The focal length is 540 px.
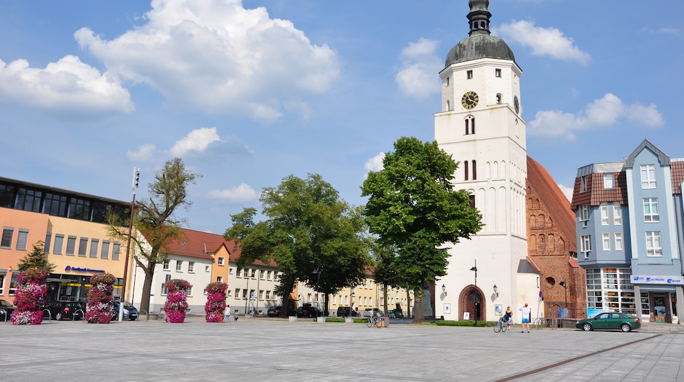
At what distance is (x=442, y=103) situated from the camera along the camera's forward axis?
59.4 m

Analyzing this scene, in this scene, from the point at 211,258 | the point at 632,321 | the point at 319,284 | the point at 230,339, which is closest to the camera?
the point at 230,339

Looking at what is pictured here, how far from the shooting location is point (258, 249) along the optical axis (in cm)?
5200

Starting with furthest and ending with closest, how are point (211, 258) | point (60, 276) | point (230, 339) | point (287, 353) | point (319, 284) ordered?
point (211, 258) > point (319, 284) > point (60, 276) > point (230, 339) > point (287, 353)

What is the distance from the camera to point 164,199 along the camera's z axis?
3969 cm

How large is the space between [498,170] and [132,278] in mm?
42274

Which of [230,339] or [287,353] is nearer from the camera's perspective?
[287,353]

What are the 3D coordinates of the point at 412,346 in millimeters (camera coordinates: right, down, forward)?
(2467, 5428, 18797)

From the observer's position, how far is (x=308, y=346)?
56.9 ft

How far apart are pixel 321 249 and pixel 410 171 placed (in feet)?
50.4

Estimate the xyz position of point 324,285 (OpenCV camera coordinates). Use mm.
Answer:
(-1838, 9954, 56812)

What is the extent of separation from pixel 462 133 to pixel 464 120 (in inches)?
53.8

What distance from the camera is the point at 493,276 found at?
52.0 m

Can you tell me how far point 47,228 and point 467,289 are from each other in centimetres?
4006

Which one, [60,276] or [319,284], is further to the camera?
[319,284]

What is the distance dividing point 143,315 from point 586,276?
39374 mm

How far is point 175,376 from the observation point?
990 cm

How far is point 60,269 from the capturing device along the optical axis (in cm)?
5041

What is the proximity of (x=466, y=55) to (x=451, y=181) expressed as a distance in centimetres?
1332

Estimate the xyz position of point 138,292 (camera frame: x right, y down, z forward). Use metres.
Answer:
(-23.31, 11.56, 61.69)

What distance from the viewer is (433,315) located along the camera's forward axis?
5731cm

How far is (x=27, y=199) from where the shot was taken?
48156 millimetres
